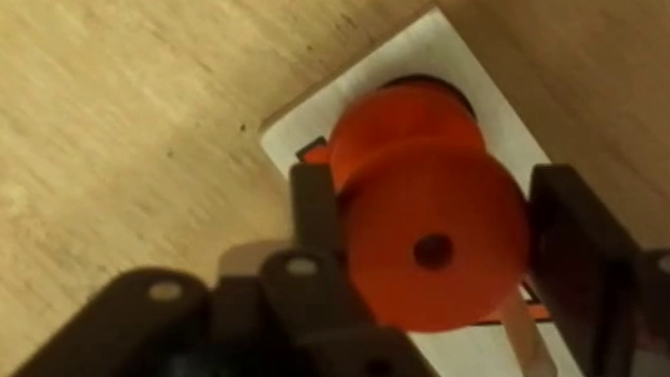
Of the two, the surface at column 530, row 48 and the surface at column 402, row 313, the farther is the surface at column 530, row 48.
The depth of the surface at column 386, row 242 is 16.3 centimetres.
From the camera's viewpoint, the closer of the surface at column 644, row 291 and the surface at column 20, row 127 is the surface at column 644, row 291.
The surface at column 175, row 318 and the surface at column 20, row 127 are 13.8 centimetres apart.
